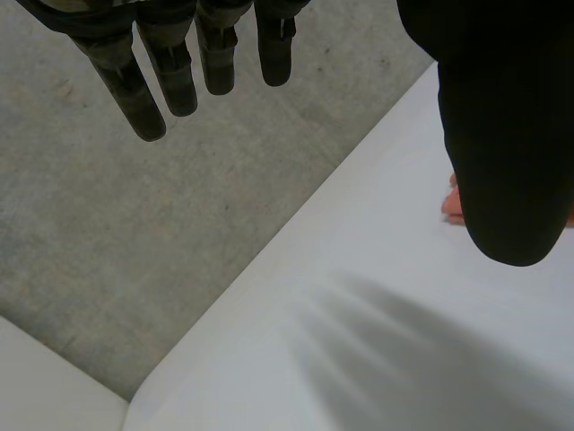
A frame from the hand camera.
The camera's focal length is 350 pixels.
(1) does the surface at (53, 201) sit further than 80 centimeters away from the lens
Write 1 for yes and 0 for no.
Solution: 0
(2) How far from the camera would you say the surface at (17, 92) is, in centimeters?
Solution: Estimated at 52.9 centimeters.
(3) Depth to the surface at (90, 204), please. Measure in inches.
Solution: Roughly 22.4 inches from the viewpoint.
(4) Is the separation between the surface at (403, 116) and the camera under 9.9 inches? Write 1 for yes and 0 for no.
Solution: 0
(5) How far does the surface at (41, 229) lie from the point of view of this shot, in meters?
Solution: 0.553 meters or so.
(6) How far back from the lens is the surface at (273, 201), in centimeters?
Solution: Its depth is about 65.3 centimeters.
